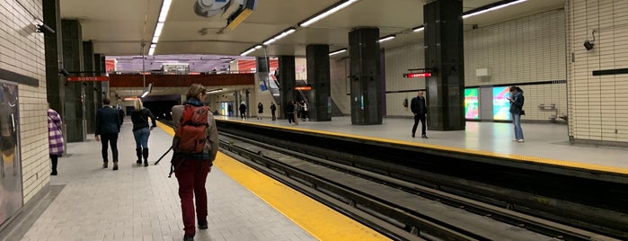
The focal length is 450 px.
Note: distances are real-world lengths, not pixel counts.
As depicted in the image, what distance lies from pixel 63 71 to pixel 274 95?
25415 millimetres

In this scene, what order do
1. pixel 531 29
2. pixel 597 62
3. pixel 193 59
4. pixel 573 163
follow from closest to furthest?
pixel 573 163, pixel 597 62, pixel 531 29, pixel 193 59

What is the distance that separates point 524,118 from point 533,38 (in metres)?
3.67

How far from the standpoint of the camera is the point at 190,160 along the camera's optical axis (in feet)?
13.5

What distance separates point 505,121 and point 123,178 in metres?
18.3

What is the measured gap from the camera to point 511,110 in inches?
454

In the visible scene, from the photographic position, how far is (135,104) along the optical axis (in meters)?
8.80

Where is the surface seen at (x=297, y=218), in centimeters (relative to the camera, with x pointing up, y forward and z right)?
(-103, 468, -17)

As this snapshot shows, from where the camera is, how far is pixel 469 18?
65.5ft

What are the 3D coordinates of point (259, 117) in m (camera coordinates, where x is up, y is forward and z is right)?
(0.27, 37.66, -4.62)

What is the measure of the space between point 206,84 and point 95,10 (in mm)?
24713

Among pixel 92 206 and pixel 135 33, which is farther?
pixel 135 33

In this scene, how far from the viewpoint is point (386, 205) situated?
6.88 m

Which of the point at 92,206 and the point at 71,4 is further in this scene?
the point at 71,4

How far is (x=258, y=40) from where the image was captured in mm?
25609

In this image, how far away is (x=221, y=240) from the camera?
4.04 m

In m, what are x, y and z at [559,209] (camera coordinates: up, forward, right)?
(-1.30, 6.53, 3.59)

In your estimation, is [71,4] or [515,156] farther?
[71,4]

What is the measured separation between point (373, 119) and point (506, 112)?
6.30 m

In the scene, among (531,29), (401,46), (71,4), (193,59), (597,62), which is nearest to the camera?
(597,62)

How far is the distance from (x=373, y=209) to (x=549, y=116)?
15341 mm

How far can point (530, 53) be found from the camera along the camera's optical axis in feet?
65.1

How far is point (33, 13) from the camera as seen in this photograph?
6410mm
